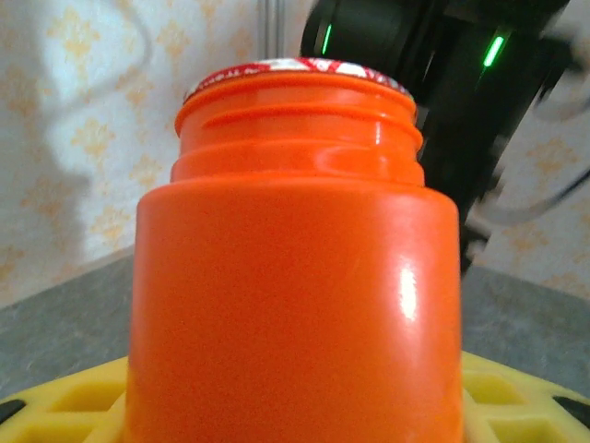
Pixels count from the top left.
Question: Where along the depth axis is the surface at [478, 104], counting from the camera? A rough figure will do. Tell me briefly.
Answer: The depth of the surface at [478, 104] is 18 centimeters.

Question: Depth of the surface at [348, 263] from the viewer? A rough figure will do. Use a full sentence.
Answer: The surface at [348, 263] appears at a camera distance of 5 centimeters.

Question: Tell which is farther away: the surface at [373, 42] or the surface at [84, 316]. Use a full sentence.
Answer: Between the surface at [373, 42] and the surface at [84, 316], the greater distance from the camera belongs to the surface at [84, 316].

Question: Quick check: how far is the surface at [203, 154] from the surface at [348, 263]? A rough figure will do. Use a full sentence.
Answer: The distance from the surface at [203, 154] to the surface at [348, 263] is 3 centimeters.

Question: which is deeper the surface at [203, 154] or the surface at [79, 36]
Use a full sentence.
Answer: Seen from the camera, of the surface at [203, 154] and the surface at [79, 36] the further one is the surface at [79, 36].

